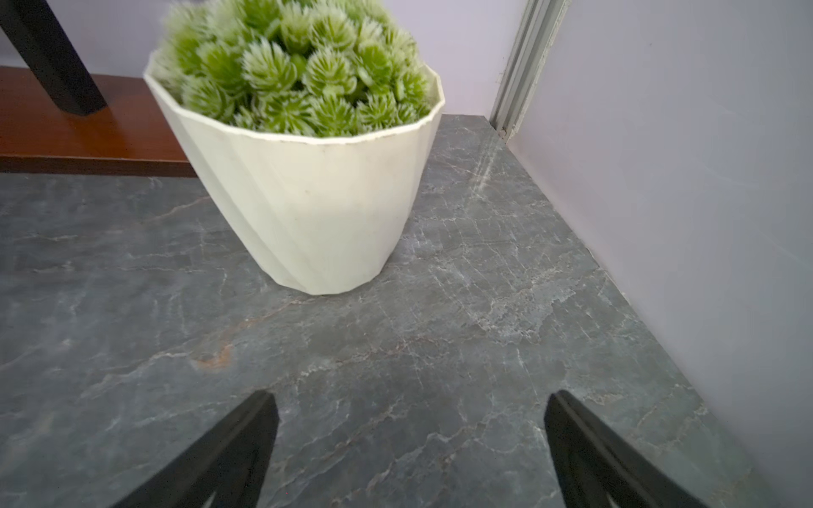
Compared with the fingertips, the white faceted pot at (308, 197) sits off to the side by 4.2 cm left.
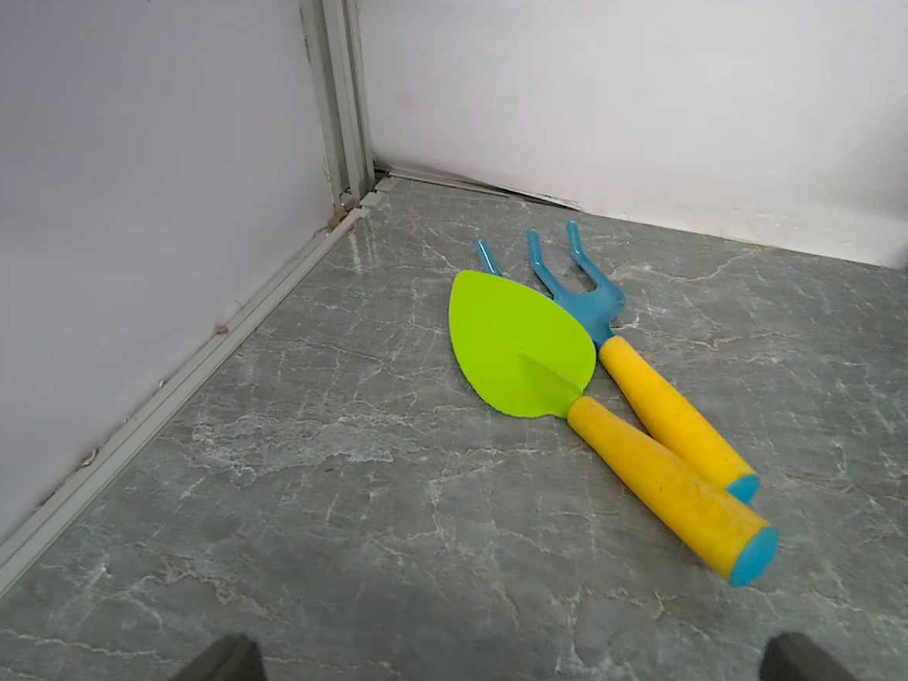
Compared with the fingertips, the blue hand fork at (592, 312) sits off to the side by 5.5 cm right.
